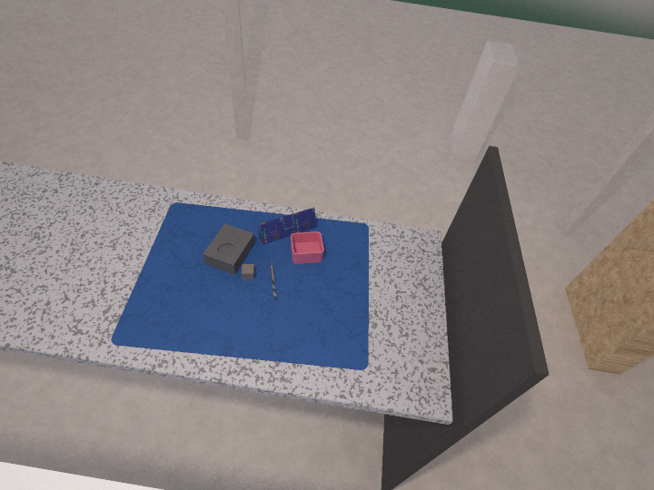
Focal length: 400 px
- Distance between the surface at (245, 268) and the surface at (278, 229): 14.8 cm
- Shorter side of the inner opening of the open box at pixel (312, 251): 6.4 cm
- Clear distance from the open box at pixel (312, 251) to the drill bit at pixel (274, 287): 5.1 cm
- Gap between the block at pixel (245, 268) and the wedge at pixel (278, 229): 8.5 cm
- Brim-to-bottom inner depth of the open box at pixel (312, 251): 3.7 cm
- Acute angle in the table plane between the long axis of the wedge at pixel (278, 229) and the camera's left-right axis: 27°
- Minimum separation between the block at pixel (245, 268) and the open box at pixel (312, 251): 9.9 cm
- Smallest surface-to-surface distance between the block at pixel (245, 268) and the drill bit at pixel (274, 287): 3.9 cm
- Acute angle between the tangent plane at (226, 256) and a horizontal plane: 10°
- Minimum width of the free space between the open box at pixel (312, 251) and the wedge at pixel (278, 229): 2.5 cm
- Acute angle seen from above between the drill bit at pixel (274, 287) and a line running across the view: 79°
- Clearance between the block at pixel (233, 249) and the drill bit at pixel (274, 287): 6.7 cm
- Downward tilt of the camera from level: 51°
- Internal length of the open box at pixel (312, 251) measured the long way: 7.3 cm
